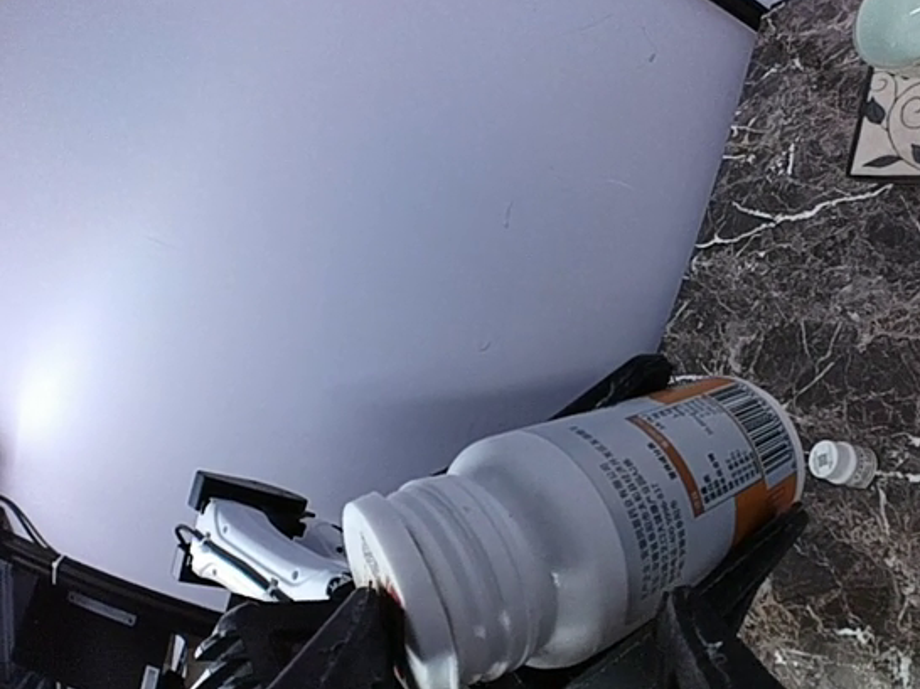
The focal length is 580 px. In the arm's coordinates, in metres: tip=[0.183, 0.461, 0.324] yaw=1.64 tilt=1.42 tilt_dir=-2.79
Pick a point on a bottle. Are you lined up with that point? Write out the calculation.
Bottle: pixel (536, 553)
Going straight down, the gripper lands at: (526, 615)
Offset right in the image: about 0.009 m
Offset up in the image: about 0.009 m
Image right, in the arm's axes = (cos(yaw), sin(yaw)) = (cos(1.64), sin(1.64)) = (-0.069, 0.998)
Image up, in the arm's axes = (-sin(yaw), cos(yaw)) = (-0.998, -0.069)
Move = offset right * image right + offset up * image up = 0.009 * (-0.069, 0.998) + 0.009 * (-0.998, -0.069) = (-0.010, 0.008) m
Goal = tip + move = (0.183, 0.461) + (-0.010, 0.008) = (0.173, 0.469) m
Length of the move = sqrt((-0.010)^2 + 0.008^2) = 0.013 m
Lined up (within 0.02 m)? 0.013 < 0.02, so yes
